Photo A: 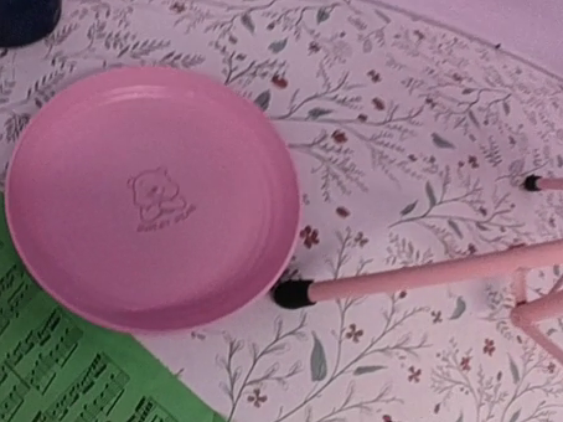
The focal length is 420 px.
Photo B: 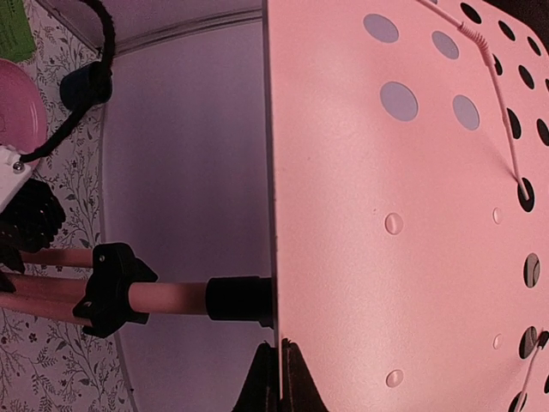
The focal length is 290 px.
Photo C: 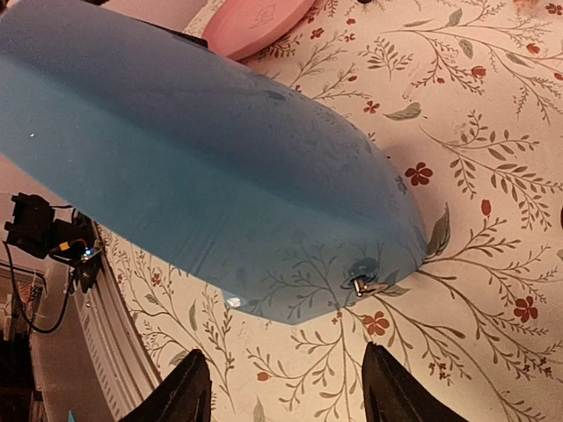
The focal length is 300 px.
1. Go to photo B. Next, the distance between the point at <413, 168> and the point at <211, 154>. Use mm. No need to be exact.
541 millimeters.
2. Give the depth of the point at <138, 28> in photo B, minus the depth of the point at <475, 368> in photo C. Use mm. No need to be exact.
484 millimeters.
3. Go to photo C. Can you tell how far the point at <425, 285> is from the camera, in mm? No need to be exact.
154 millimeters.
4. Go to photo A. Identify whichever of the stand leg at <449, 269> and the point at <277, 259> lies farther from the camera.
The point at <277, 259>.
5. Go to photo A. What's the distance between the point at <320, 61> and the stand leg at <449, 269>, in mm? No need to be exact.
267 millimeters.
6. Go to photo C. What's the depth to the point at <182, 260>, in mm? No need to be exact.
98 millimeters.
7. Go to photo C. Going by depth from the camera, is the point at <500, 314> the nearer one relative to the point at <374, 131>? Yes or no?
Yes.
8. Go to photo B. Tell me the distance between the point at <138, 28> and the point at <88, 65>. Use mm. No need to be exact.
247 millimeters.
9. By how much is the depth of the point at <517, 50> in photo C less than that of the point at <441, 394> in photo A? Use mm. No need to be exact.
151 millimeters.
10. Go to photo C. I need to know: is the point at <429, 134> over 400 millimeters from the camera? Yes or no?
No.
